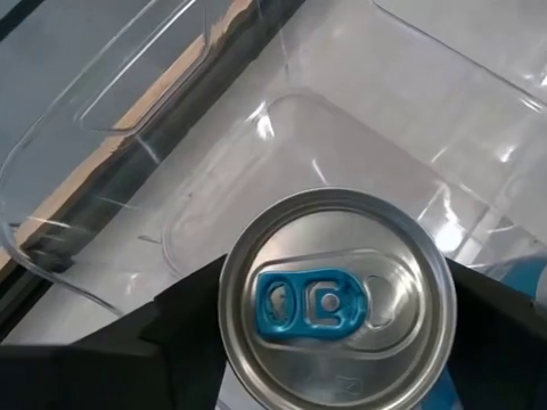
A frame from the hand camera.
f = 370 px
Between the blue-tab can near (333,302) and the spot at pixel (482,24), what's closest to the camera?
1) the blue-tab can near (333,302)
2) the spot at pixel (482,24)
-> 1
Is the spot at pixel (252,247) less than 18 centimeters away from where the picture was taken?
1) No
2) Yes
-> 2
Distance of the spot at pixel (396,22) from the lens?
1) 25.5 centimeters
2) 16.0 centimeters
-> 1
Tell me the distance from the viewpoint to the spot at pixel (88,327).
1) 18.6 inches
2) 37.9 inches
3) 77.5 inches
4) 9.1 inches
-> 4
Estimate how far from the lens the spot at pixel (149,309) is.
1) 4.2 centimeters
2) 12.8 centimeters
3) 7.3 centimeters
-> 3
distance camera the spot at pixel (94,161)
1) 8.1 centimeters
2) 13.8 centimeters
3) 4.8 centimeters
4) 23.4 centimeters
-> 4
